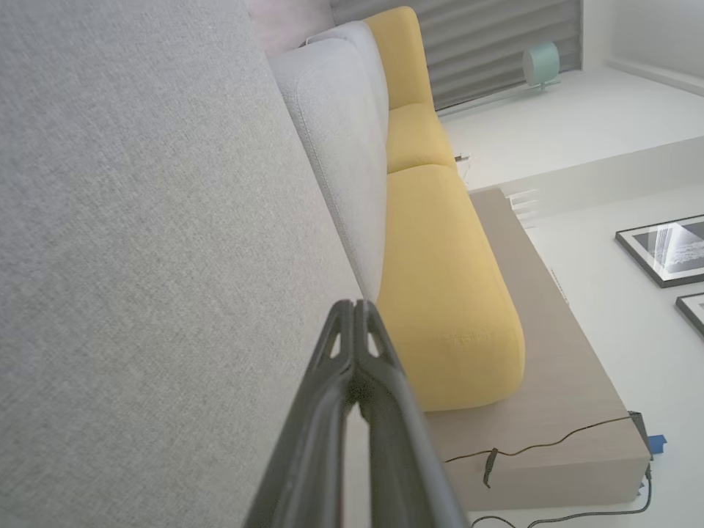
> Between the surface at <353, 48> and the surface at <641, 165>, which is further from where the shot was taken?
The surface at <641, 165>
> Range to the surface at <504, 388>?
917 mm
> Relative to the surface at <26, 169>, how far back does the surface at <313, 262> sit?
246 mm
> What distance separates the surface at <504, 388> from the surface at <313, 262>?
763 mm
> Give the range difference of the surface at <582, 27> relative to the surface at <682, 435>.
2176 mm
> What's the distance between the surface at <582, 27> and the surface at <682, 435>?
3533 mm
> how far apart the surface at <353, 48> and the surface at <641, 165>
1644 mm
